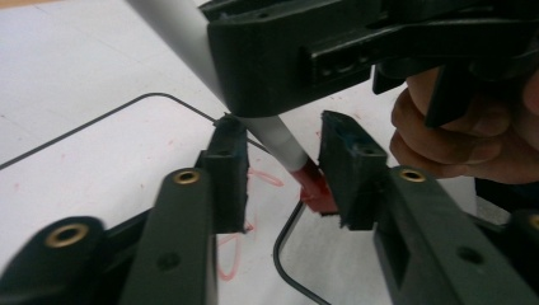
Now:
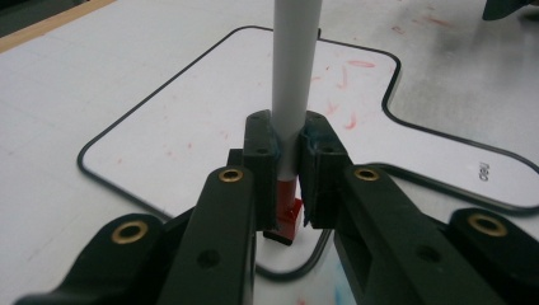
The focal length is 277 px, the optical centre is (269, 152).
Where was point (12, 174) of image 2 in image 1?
out of view
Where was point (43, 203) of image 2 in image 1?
out of view
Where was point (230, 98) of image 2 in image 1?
[97, 202]
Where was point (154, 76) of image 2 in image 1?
[8, 140]
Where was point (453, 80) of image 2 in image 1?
hidden
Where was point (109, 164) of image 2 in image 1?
out of view
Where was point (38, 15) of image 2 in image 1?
out of view
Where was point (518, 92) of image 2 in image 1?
hidden
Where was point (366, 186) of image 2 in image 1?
on the gripper
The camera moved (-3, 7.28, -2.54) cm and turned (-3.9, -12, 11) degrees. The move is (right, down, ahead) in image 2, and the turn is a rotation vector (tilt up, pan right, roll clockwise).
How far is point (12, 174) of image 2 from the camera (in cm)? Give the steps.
Same point in image 1: out of view, so can't triangulate
Depth by eye ≈ 17.0 cm
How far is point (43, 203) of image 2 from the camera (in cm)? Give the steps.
Same point in image 1: out of view, so can't triangulate
Depth by eye ≈ 15.5 cm
